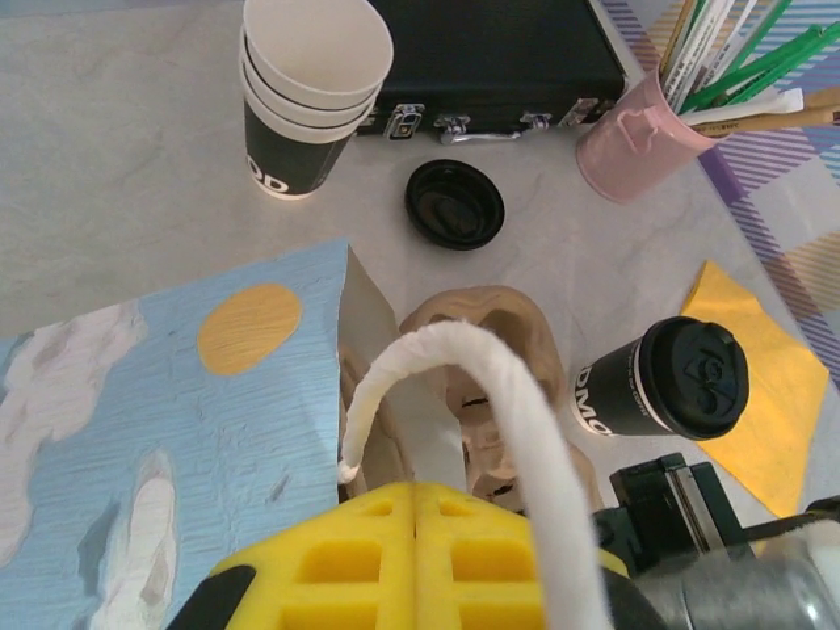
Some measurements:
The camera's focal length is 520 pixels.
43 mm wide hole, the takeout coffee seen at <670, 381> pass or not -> no
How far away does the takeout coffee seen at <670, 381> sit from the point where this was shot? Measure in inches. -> 14 in
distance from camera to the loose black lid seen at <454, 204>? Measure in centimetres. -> 46 cm
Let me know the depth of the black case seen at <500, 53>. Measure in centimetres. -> 46 cm
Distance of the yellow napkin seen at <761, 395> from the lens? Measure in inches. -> 21 in
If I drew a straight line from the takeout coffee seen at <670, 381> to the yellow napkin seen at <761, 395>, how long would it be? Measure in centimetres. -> 28 cm
